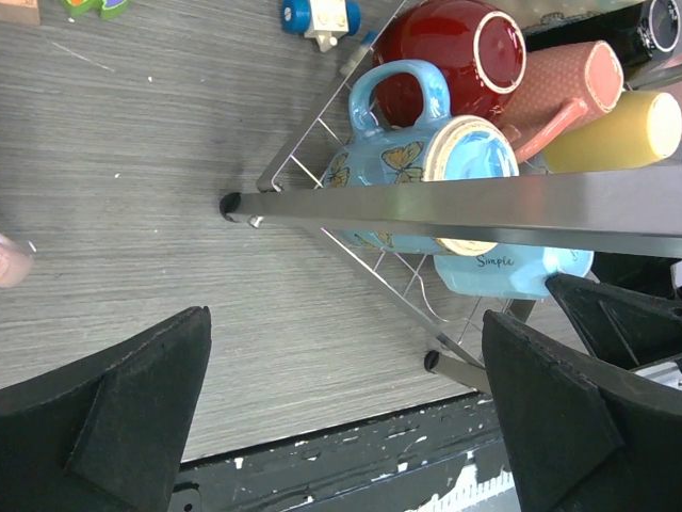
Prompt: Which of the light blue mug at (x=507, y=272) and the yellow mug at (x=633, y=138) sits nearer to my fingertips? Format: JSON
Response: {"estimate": "light blue mug"}

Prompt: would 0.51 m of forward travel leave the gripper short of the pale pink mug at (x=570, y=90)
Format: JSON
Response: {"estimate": false}

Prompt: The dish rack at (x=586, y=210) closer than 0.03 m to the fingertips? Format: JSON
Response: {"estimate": false}

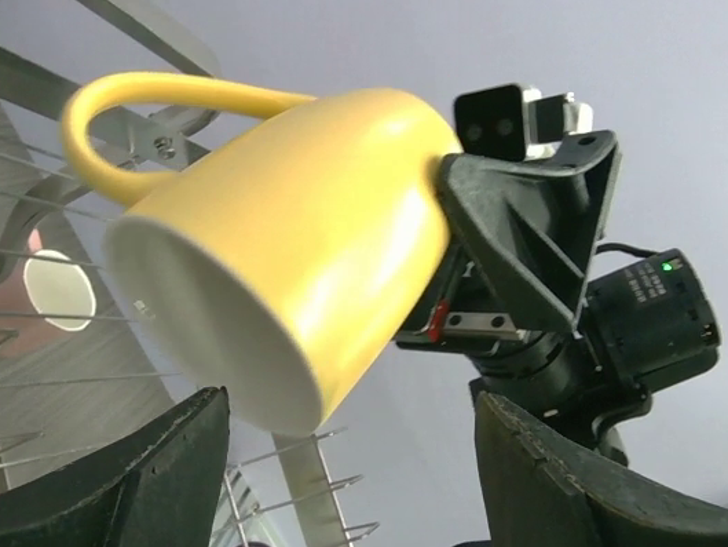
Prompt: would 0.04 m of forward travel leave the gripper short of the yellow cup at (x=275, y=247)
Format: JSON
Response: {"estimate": false}

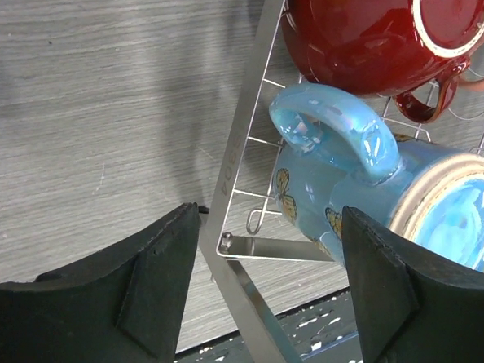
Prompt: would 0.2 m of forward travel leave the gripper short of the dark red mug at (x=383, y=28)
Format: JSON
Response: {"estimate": false}

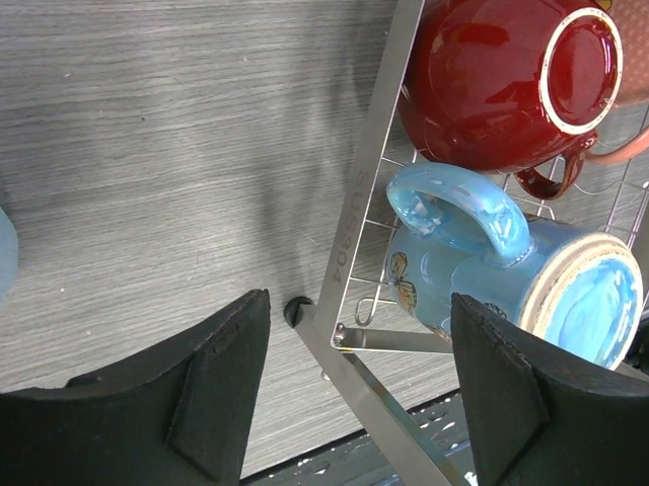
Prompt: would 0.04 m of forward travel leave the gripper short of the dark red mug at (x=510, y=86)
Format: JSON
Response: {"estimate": true}

